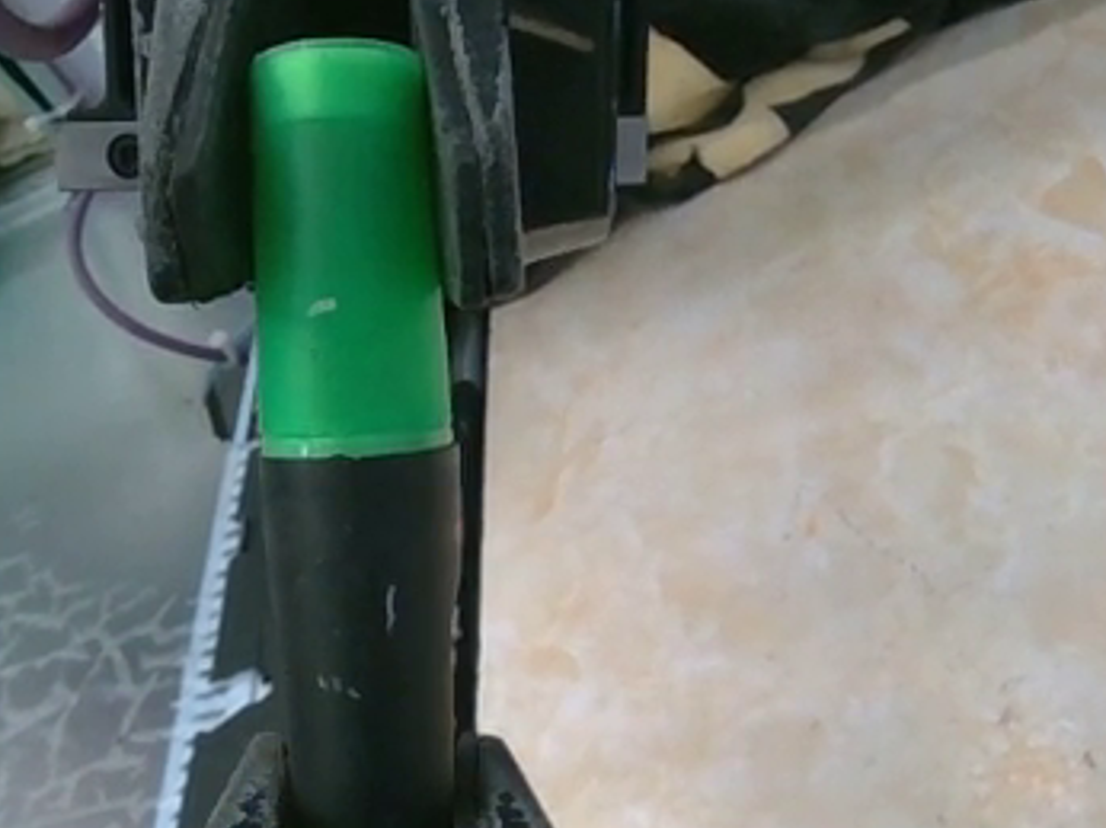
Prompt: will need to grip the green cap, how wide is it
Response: 15 millimeters

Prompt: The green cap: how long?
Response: 33 millimeters

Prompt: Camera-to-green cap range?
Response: 110 millimeters

